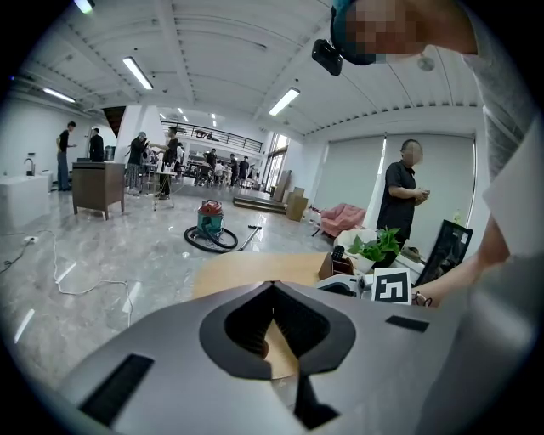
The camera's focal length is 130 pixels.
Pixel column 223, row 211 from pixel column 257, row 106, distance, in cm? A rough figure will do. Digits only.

295

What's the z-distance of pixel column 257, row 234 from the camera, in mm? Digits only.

2038

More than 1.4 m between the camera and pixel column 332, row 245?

Yes.

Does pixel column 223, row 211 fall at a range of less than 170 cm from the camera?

No.

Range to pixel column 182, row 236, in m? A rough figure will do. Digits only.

1.36

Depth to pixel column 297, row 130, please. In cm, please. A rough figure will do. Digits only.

377

